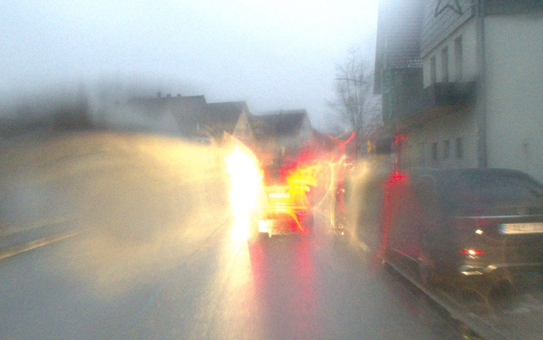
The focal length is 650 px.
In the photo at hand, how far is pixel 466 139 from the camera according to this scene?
20.1 meters

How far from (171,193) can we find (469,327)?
25.0 metres

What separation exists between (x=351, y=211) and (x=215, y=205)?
471cm

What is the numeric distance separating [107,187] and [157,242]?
868 centimetres

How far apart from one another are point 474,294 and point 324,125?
17.2 meters

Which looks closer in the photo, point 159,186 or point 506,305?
point 506,305

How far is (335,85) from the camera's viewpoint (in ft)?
83.7

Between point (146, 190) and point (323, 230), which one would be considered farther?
point (146, 190)

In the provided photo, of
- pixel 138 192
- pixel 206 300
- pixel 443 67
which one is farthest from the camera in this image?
pixel 138 192

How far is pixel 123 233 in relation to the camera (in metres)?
15.5

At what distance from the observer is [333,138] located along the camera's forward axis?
25.0m

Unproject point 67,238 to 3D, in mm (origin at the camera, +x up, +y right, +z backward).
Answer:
(-1406, -4374, -14037)

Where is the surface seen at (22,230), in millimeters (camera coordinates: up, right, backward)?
(-1195, -5180, -13596)

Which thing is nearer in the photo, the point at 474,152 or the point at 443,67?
the point at 474,152

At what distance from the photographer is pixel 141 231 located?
15904mm

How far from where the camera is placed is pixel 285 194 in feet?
53.6

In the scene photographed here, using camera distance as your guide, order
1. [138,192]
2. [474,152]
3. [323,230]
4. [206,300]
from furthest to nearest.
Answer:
[138,192] → [474,152] → [323,230] → [206,300]

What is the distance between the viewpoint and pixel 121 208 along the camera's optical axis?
864 inches

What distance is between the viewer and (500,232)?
752cm

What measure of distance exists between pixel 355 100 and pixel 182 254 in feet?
46.0

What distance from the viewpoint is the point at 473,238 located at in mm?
7531

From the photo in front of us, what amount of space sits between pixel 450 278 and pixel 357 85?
17.7m

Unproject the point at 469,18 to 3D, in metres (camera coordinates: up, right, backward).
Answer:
(4.32, 5.95, -19.49)
